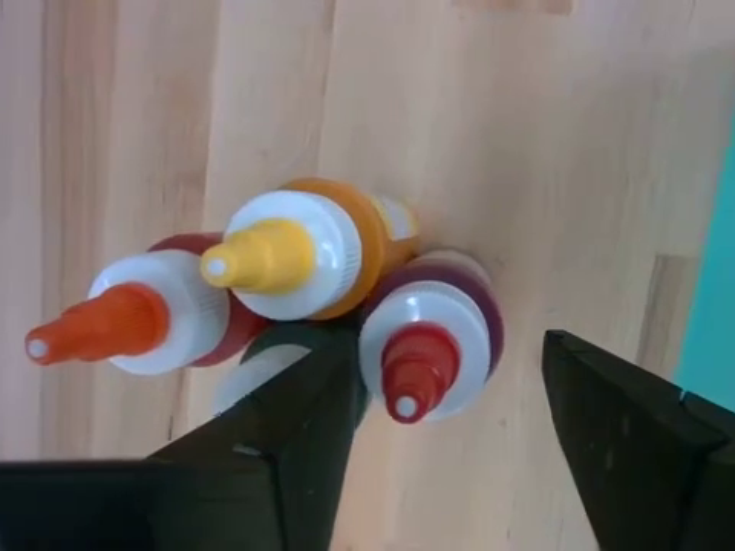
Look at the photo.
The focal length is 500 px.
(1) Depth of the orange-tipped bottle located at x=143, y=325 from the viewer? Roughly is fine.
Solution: Close to 11 cm.
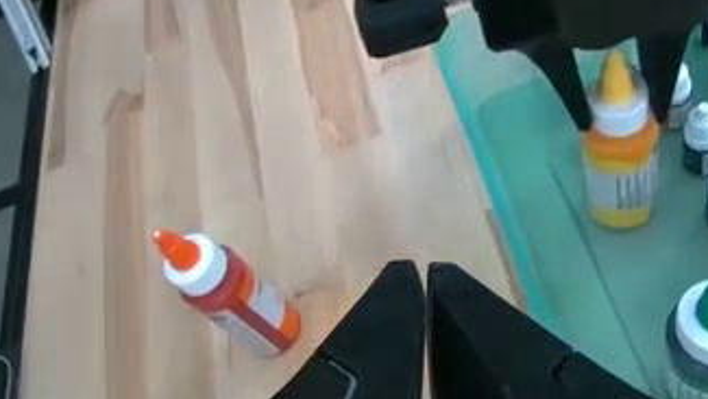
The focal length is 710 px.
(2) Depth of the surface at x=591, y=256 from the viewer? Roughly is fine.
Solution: Close to 37 cm.
